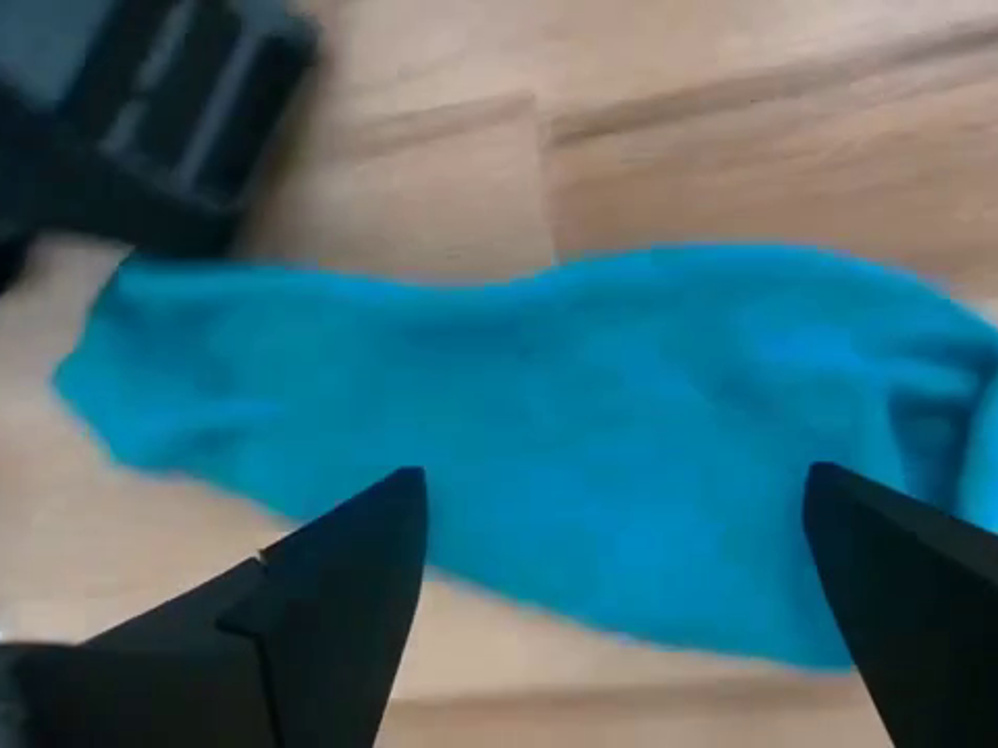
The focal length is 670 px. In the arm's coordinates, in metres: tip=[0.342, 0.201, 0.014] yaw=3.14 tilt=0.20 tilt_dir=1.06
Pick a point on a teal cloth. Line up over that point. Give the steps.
Teal cloth: at (572, 449)
Going straight down, the gripper lands at: (626, 450)
Gap right in the picture ~ -0.010 m
Gap up in the picture ~ -0.001 m
Picture right, in the arm's axes = (cos(yaw), sin(yaw)) = (cos(3.14), sin(3.14)) = (-1.000, 0.002)
Picture up, in the arm's axes = (-sin(yaw), cos(yaw)) = (-0.002, -1.000)
Move = gap right * picture right + gap up * picture up = -0.010 * (-1.000, 0.002) + (-0.001) * (-0.002, -1.000) = (0.010, 0.001) m
Goal = tip + move = (0.342, 0.201) + (0.010, 0.001) = (0.352, 0.202) m
Distance to move = sqrt(0.010**2 + 0.001**2) = 0.010 m
Already lined up (within 0.02 m)? 0.010 < 0.02, so yes
